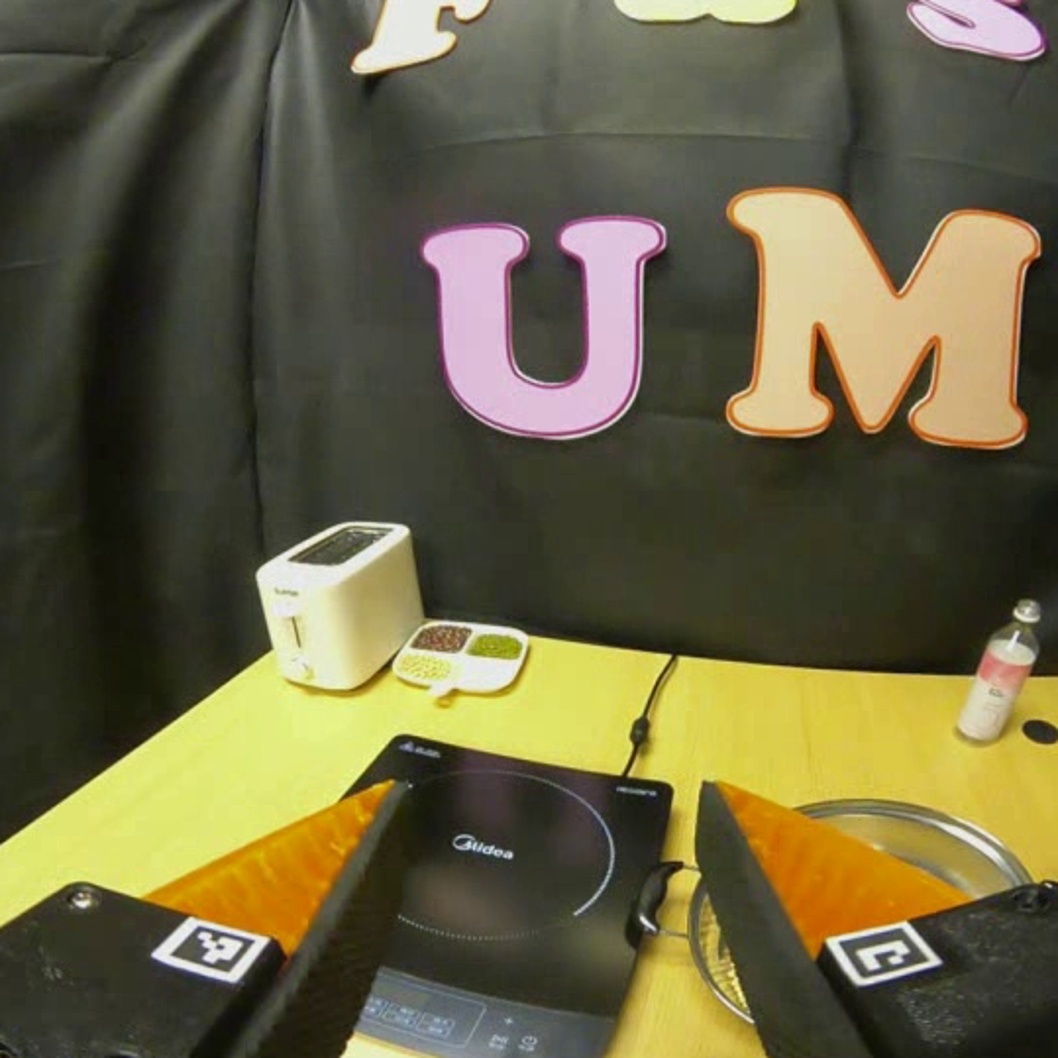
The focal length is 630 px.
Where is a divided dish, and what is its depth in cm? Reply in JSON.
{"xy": [462, 656], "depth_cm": 73.5}
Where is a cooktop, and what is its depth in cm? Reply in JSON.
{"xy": [511, 899], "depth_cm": 34.5}
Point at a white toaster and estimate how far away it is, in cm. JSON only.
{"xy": [338, 601], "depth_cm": 62.1}
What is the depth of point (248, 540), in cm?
82.4
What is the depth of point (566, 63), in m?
0.56
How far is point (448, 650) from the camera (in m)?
0.75
